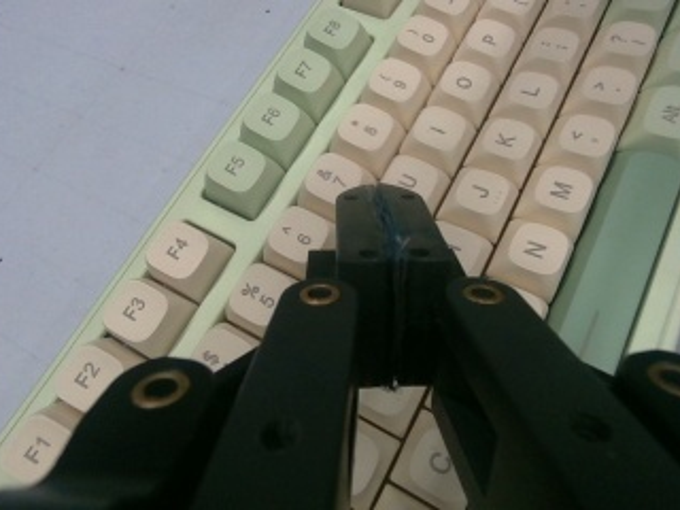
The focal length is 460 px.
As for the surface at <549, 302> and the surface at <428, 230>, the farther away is the surface at <549, 302>.
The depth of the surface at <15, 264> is 18.2 centimeters.
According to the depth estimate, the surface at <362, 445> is 10.4 centimeters from the camera.
